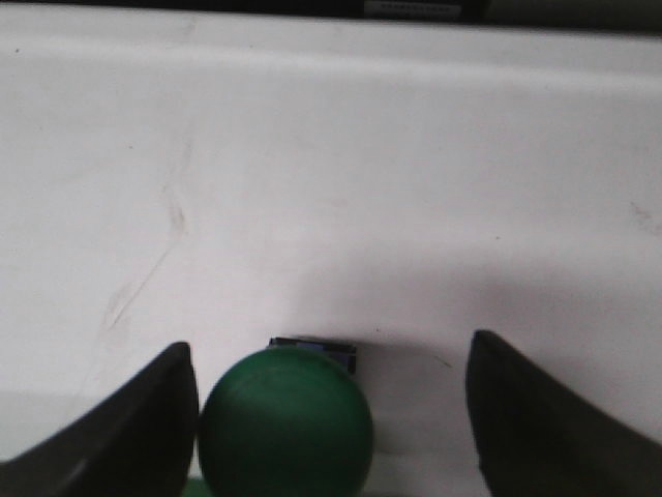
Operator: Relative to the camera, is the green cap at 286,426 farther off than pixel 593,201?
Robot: no
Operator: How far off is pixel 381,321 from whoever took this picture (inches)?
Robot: about 7.5 inches
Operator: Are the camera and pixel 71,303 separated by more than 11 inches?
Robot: no
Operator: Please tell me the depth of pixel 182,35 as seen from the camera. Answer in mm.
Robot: about 212 millimetres
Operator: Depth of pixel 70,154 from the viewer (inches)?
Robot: about 8.1 inches
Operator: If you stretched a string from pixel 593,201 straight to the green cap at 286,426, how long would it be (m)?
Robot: about 0.147 metres
